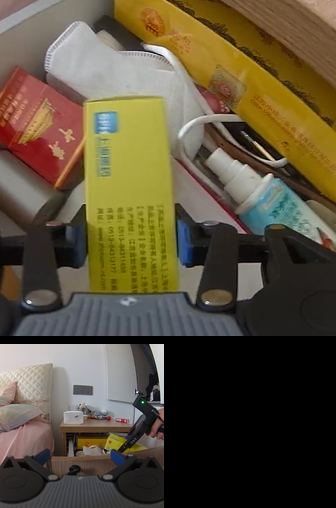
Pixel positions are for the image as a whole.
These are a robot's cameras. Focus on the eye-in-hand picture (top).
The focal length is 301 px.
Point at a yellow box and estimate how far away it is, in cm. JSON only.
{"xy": [129, 172], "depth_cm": 12.5}
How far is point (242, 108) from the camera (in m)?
0.189
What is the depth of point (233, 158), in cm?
19.1
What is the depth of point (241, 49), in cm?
16.2
